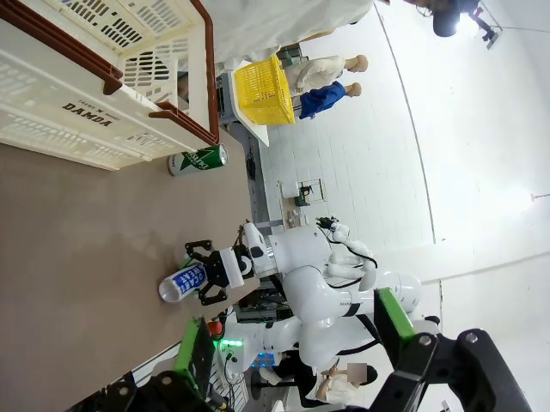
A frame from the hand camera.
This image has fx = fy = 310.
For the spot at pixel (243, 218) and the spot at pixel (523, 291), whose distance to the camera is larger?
The spot at pixel (523, 291)
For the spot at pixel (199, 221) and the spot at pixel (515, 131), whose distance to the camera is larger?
The spot at pixel (515, 131)
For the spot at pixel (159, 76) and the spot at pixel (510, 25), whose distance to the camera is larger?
The spot at pixel (510, 25)
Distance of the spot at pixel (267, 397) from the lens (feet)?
12.6 ft
